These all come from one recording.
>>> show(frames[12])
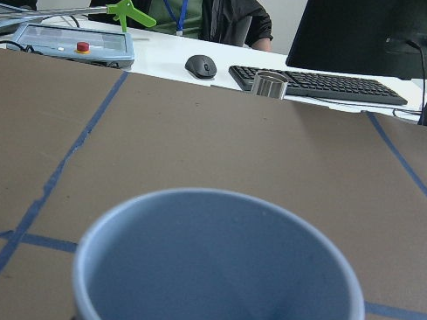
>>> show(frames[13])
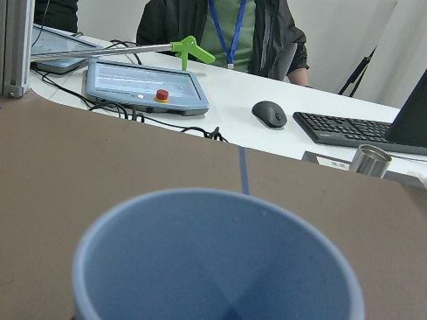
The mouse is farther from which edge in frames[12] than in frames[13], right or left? right
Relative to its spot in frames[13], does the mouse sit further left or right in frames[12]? left
